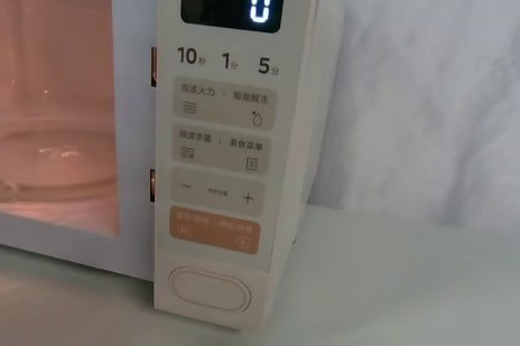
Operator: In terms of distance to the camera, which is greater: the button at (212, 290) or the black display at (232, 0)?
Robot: The button is the more distant one.
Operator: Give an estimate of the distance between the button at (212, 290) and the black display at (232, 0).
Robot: That's roughly 175 mm.
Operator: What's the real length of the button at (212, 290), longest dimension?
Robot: Maybe 56 mm.
